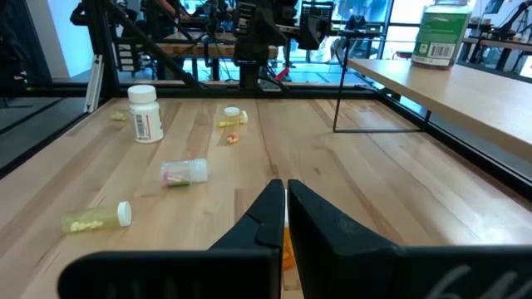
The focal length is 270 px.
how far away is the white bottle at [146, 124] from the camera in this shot 46.7 centimetres
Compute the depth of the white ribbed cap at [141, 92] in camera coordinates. 44.5 centimetres
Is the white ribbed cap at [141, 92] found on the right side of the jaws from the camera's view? no
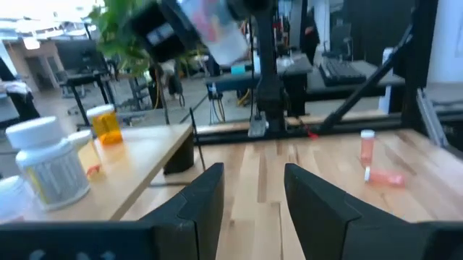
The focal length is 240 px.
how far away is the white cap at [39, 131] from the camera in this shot 23.3 centimetres
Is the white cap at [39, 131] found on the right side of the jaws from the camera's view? no
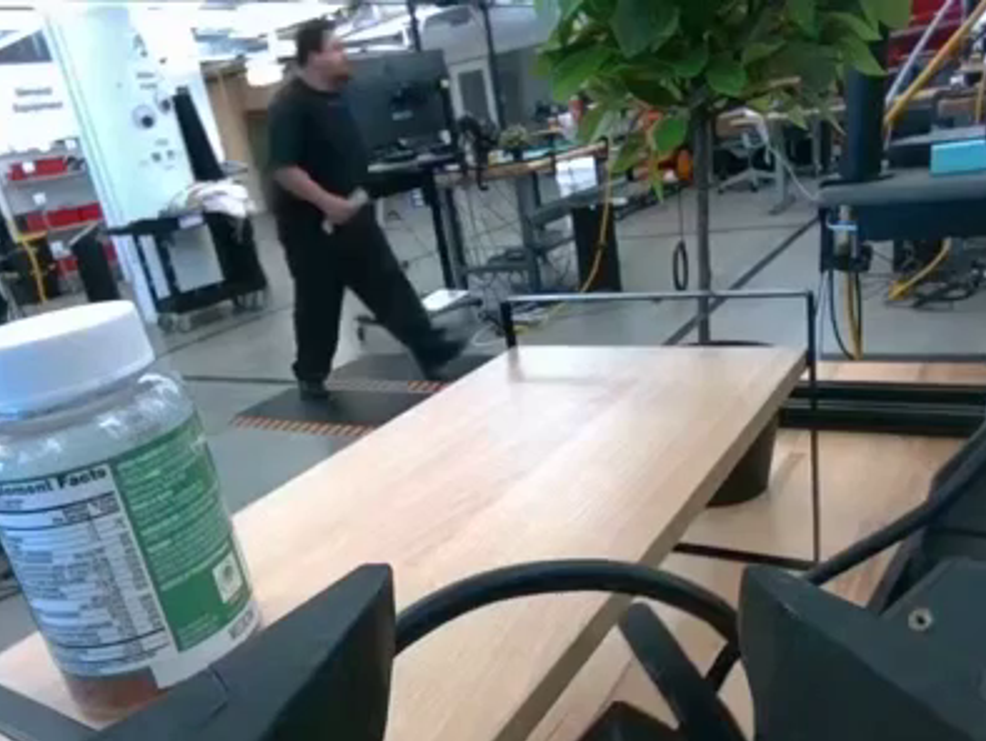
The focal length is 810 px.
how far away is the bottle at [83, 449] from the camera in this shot 21.4 centimetres
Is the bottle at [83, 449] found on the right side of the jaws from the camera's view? no
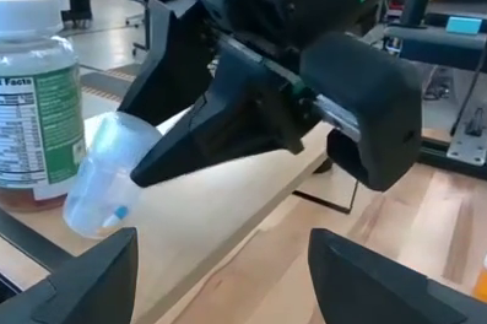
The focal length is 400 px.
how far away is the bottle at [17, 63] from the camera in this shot 19.4 centimetres
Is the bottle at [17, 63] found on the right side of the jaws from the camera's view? no
